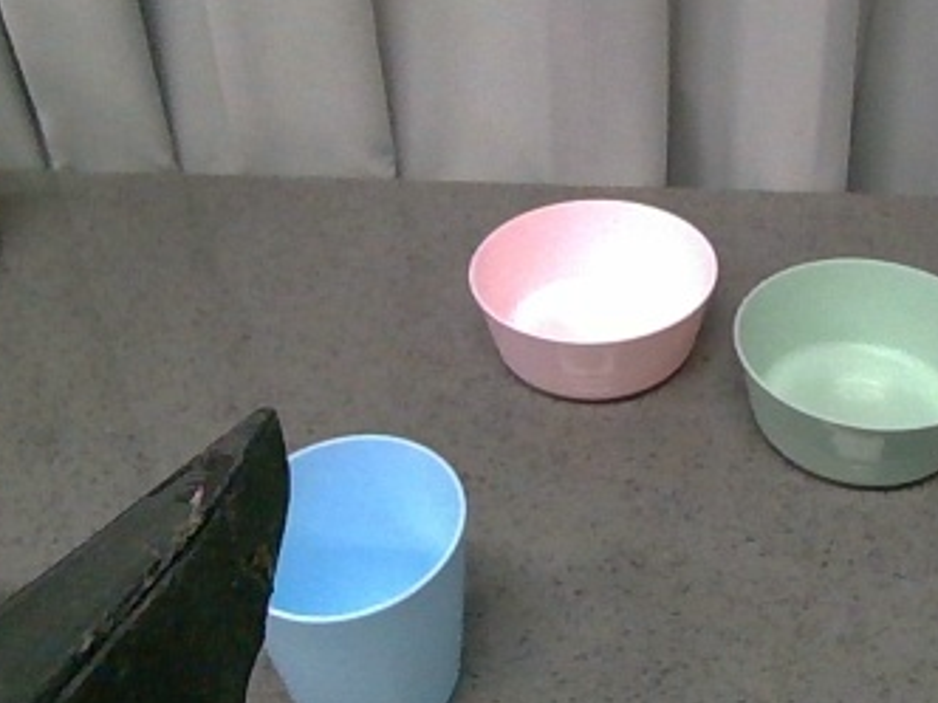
**How far is the cup at (363, 628) displaced sideways from the gripper fingers? Use a full sentence.**
Laterally, the cup at (363, 628) lies away from the gripper tips by 90 millimeters left.

**What is the projected distance from the fingertips to the cup at (363, 628) along the approach direction? Use a full sentence.**
The fingertips would draw level with the cup at (363, 628) after a forward move of 147 millimeters.

